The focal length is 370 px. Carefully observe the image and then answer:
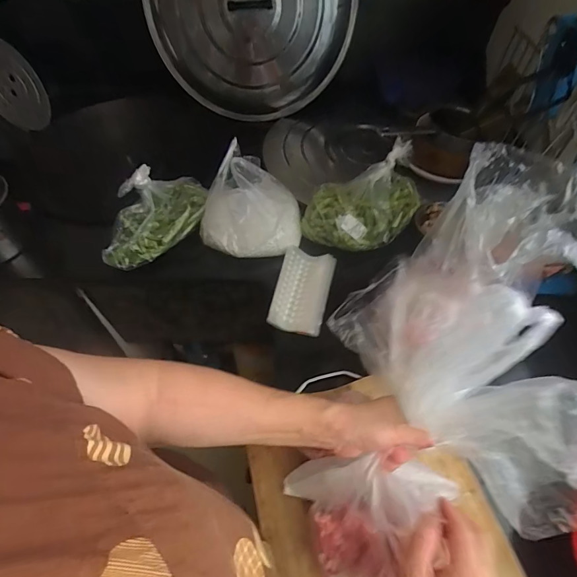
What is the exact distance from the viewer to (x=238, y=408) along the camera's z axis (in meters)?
0.384

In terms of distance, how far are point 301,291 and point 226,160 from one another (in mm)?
271

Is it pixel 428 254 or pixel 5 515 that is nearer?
pixel 5 515

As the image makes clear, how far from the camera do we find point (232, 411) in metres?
0.381

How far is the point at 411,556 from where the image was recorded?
321 mm

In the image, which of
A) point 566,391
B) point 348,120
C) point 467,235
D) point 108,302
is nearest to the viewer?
point 566,391

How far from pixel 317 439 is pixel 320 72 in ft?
3.108

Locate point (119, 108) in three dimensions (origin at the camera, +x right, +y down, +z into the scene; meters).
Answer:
(-0.520, -0.554, 1.128)

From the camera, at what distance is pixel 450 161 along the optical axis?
0.788 meters

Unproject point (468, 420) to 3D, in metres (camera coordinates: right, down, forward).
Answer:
(0.177, 0.130, 0.359)

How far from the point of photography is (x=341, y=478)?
0.412m

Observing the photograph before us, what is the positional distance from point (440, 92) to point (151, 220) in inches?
32.80

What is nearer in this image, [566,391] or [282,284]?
[566,391]

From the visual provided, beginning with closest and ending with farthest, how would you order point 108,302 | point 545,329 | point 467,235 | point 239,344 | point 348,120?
point 545,329, point 467,235, point 108,302, point 239,344, point 348,120

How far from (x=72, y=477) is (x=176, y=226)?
22.61 inches

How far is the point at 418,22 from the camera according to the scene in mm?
885

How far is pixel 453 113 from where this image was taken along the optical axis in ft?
2.710

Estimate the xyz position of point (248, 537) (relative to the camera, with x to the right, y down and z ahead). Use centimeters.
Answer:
(-3.7, 23.2, 34.0)

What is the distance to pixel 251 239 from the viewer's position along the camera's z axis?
0.696 m

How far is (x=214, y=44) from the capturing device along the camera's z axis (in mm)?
989

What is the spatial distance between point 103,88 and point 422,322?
1279mm

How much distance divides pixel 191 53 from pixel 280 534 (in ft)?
3.916
